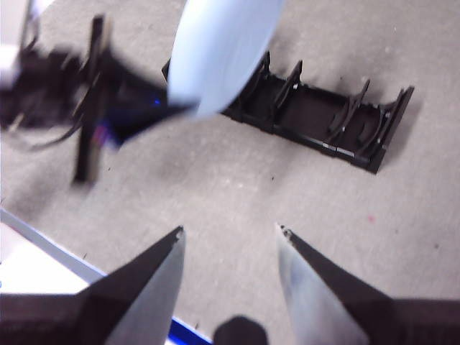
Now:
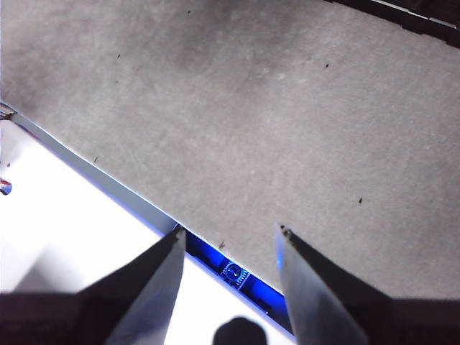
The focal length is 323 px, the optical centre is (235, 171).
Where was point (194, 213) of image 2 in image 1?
hidden
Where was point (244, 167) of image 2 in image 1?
[214, 257]
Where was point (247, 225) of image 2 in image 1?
[218, 306]
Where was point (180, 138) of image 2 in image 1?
[161, 234]
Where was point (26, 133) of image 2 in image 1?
[16, 233]
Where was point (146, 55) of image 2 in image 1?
[133, 168]
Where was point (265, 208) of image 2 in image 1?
[232, 291]
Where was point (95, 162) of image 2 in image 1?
[84, 258]
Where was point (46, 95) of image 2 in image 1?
[41, 201]
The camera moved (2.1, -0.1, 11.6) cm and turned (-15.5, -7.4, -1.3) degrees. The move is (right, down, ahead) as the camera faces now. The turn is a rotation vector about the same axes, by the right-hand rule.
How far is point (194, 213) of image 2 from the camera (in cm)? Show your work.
Match in image 1: hidden, so can't triangulate
Estimated depth ≈ 39.7 cm
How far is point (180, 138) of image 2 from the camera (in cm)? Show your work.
Match in image 1: (161, 234)
Lens distortion: small
Without the rotation = (161, 234) rotated by (15.5, 7.4, 1.3) degrees = (204, 144)
Shift in x = 204 − 180 = 24 px
Pixels from centre = 204 − 235 = -31 px
Depth = (focal length × move right − pixels from centre × move ahead) ÷ shift = (323 × 2.1 − (-31) × 11.6) ÷ 24 = (678.3 − (-359.6)) ÷ 24 = 1037.9 ÷ 24 = 43.2 cm
